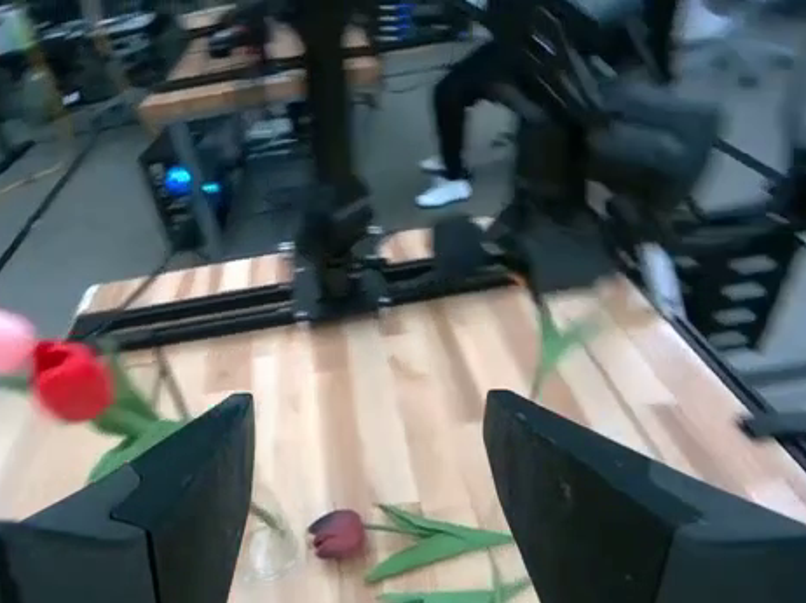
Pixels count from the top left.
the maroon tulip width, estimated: 49 millimeters.
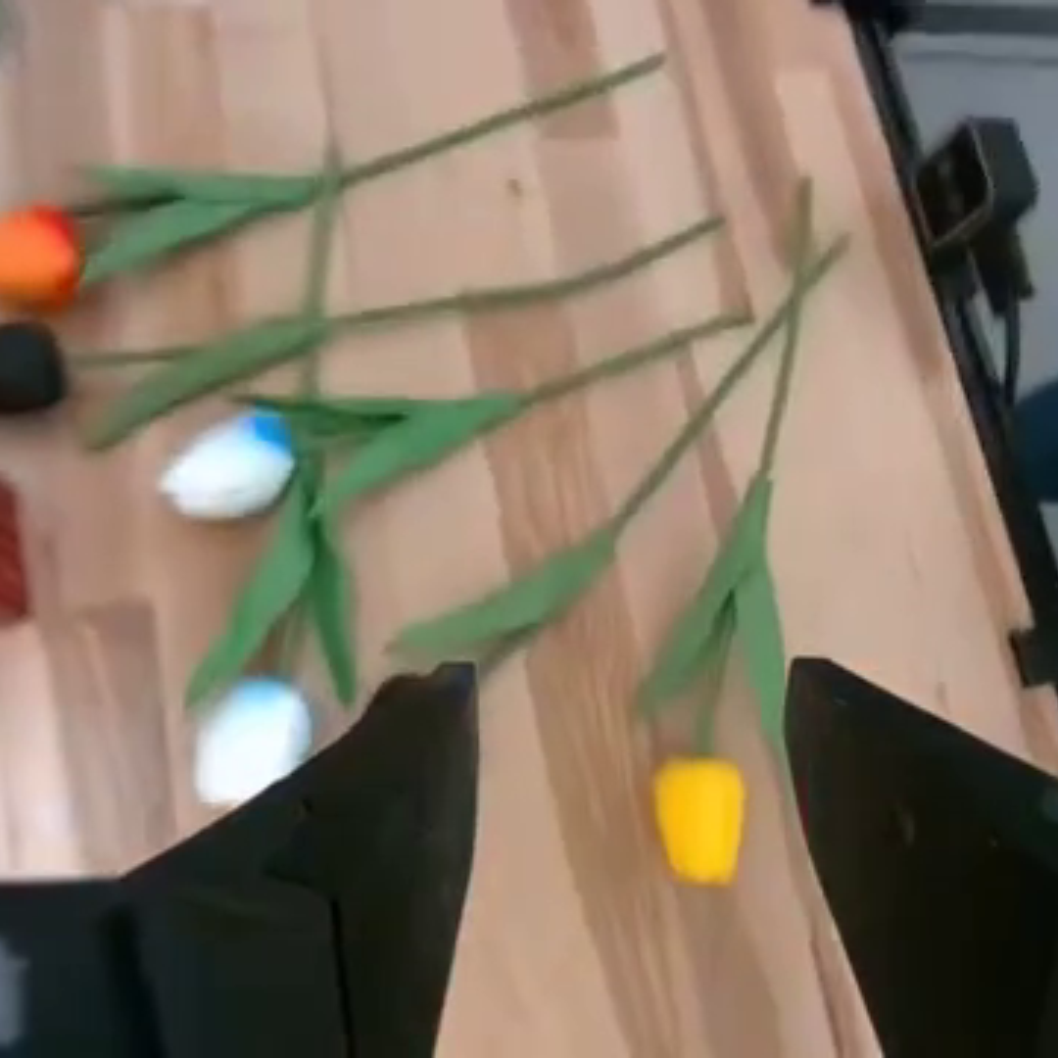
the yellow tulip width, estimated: 32 millimeters.
